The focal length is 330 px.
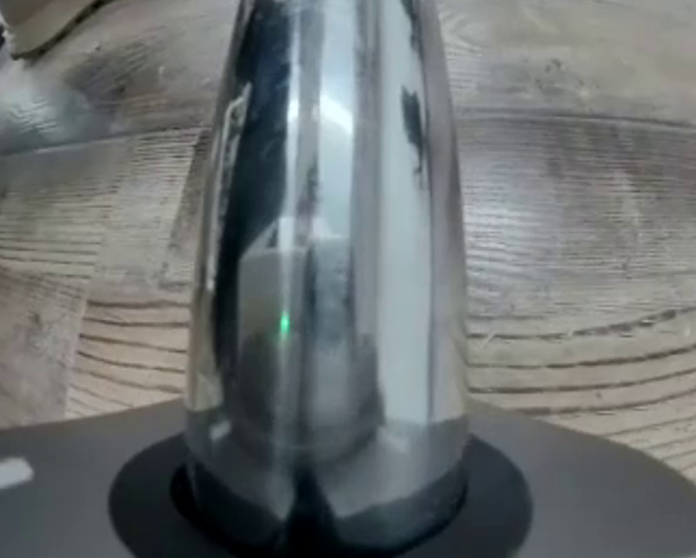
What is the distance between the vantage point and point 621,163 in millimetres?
120

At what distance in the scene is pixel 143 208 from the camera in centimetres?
14.8

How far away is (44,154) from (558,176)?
32.4 centimetres

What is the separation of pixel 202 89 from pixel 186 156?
50mm

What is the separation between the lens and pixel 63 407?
0.430ft

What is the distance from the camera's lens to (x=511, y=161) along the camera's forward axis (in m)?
0.128

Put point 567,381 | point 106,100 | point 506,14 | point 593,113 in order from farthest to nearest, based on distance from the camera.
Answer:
1. point 106,100
2. point 506,14
3. point 593,113
4. point 567,381

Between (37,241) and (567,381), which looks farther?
(37,241)

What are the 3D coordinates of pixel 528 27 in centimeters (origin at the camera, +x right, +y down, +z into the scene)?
(11.0, -14.2, 14.4)

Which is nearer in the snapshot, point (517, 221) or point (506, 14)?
point (517, 221)

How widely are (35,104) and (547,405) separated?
40.9 cm

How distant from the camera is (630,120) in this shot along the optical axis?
12.3 centimetres

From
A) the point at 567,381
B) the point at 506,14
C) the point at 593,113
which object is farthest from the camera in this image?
the point at 506,14

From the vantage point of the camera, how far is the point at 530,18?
0.145 meters

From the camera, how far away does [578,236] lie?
11.8 cm

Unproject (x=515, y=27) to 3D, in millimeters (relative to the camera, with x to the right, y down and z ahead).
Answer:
(101, -142, 145)

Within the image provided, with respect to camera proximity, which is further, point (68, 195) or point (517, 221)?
point (68, 195)

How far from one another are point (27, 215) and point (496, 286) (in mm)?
280

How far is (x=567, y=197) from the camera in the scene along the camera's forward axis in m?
0.121

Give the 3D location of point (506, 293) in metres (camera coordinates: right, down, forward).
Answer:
(0.059, 0.007, 0.118)

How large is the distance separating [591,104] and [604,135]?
0.062ft

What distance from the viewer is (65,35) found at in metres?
0.219

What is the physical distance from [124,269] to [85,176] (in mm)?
80
